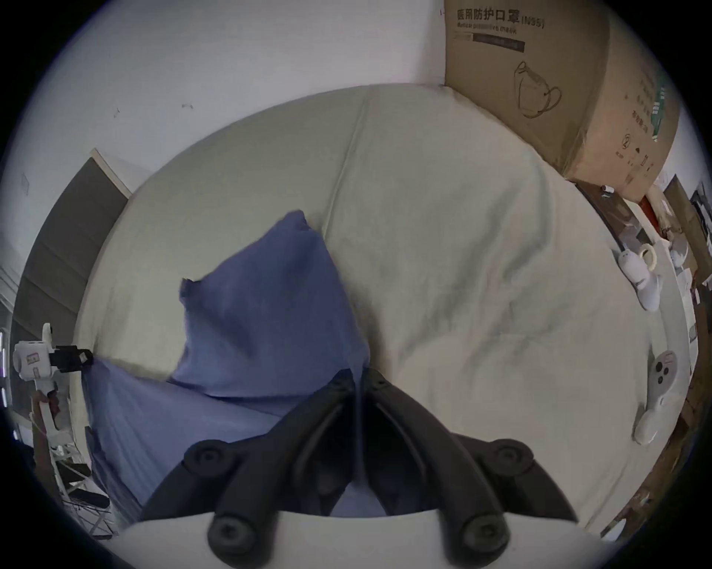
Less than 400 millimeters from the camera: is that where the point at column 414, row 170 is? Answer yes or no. Yes.
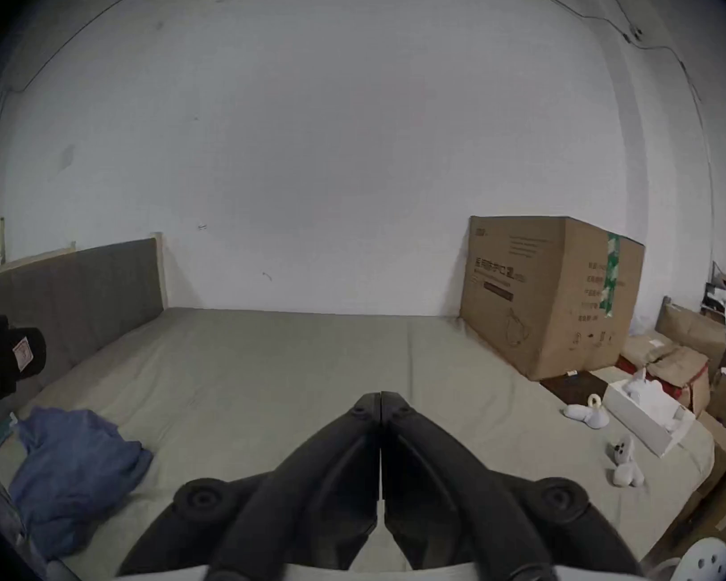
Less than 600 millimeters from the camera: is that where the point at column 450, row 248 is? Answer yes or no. No.
